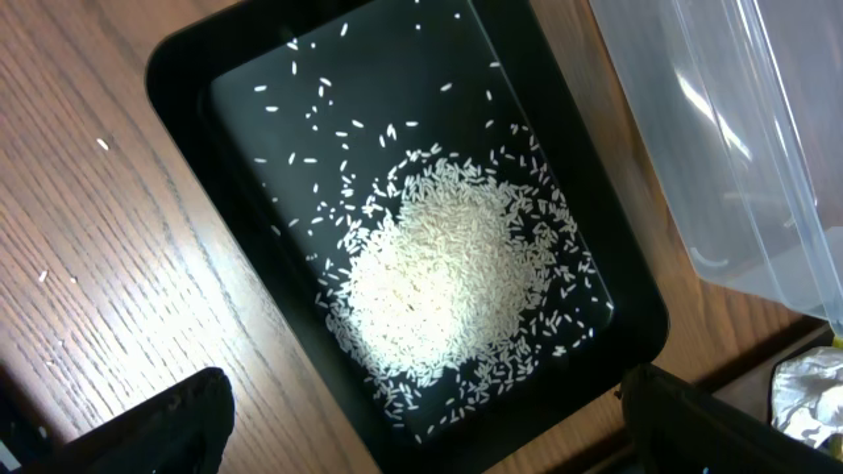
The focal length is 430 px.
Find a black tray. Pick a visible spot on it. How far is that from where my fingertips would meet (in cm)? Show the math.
Where the fingertips would meet: at (420, 389), depth ≈ 9.5 cm
Black tray: at (200, 71), depth ≈ 21.7 cm
Forward = object depth - fingertip depth = 21.7 - 9.5 = 12.2 cm
Right of the fingertips ≈ -11.3 cm
Down from the fingertips ≈ -11.9 cm
Total distance = √(forward² + right² + down²) = √(12.2² + (-11.3)² + (-11.9)²) = 20.4 cm
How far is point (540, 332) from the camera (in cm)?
27.6
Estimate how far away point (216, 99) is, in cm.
22.7
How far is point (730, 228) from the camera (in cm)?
24.5
